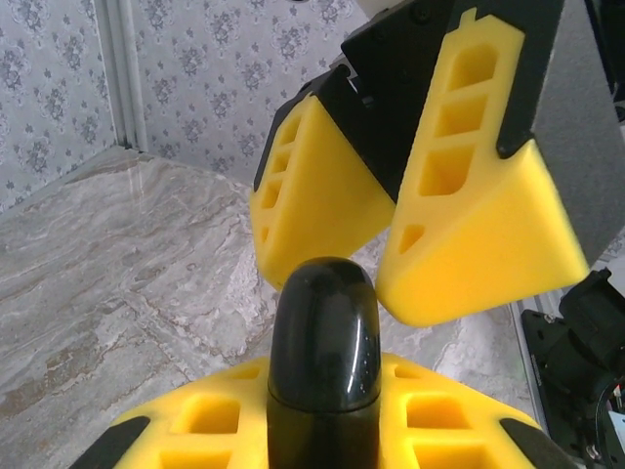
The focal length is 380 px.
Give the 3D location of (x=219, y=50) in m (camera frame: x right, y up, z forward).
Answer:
(-0.167, 0.314, 0.647)

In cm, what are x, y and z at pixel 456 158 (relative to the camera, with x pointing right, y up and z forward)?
(2.8, 1.5, 7.6)

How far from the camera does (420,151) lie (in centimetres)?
8.1

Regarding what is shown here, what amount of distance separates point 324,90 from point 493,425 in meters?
0.106

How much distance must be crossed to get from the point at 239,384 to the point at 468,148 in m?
0.063

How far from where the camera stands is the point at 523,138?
0.062 meters

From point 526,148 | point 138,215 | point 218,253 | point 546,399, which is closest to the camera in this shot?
point 526,148

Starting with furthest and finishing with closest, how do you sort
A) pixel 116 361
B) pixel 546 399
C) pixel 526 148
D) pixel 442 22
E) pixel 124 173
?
pixel 124 173
pixel 546 399
pixel 116 361
pixel 442 22
pixel 526 148

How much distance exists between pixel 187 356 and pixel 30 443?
0.465ft

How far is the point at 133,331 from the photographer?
0.416 m

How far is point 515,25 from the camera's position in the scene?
0.239 ft

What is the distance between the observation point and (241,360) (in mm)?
409

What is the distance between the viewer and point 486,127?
0.230 feet

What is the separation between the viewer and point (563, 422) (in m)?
0.405

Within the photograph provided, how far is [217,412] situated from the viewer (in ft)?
0.227

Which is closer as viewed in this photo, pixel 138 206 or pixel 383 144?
pixel 383 144

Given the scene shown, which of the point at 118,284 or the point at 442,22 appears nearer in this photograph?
the point at 442,22

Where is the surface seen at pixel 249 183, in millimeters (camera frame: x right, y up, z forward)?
(-122, 93, 690)

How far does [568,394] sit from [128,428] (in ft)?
1.672

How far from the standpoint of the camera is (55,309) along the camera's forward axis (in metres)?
0.421

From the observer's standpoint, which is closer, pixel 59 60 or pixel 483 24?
pixel 483 24

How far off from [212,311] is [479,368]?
0.325 meters

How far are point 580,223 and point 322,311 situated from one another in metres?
0.053
